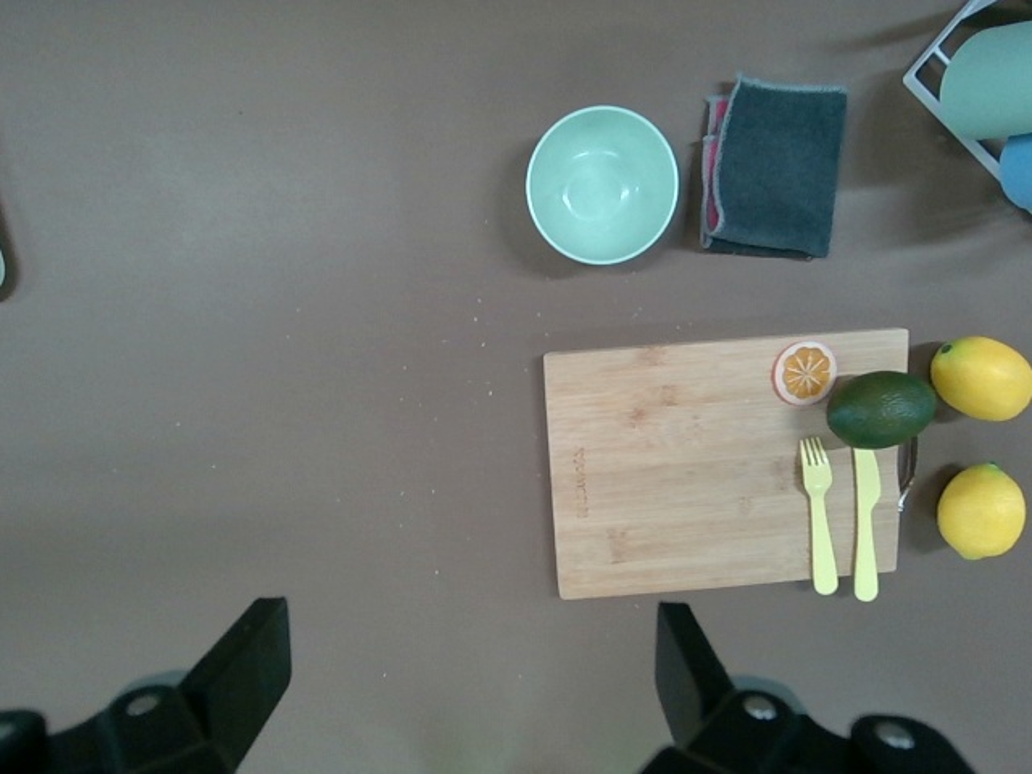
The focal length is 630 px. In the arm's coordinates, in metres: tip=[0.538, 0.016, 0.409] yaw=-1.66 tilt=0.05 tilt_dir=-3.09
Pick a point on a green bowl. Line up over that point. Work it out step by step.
Green bowl: at (603, 168)
Spot straight below the gripper: (500, 381)
Offset right in the image: about 0.090 m
Offset up in the image: about 0.182 m
Image right, in the arm's axes = (cos(yaw), sin(yaw)) = (cos(-1.66), sin(-1.66)) = (-0.089, -0.996)
Image up, in the arm's axes = (-sin(yaw), cos(yaw)) = (0.996, -0.089)
Move = offset right * image right + offset up * image up = 0.090 * (-0.089, -0.996) + 0.182 * (0.996, -0.089) = (0.173, -0.106) m
New position = tip + move = (0.538, 0.016) + (0.173, -0.106) = (0.711, -0.090) m
Distance to move = sqrt(0.173^2 + (-0.106)^2) = 0.203 m
Lined up to begin with (within 0.02 m)? 0.203 >= 0.02, so no
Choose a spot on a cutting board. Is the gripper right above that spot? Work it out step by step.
Cutting board: at (679, 495)
Spot straight below the gripper: (500, 381)
Offset right in the image: about 0.164 m
Offset up in the image: about -0.108 m
Image right, in the arm's axes = (cos(yaw), sin(yaw)) = (cos(-1.66), sin(-1.66)) = (-0.089, -0.996)
Image up, in the arm's axes = (-sin(yaw), cos(yaw)) = (0.996, -0.089)
Move = offset right * image right + offset up * image up = 0.164 * (-0.089, -0.996) + (-0.108) * (0.996, -0.089) = (-0.122, -0.154) m
New position = tip + move = (0.538, 0.016) + (-0.122, -0.154) = (0.416, -0.138) m
Distance to move = sqrt((-0.122)^2 + (-0.154)^2) = 0.196 m
Lined up (within 0.02 m)? 0.196 >= 0.02, so no
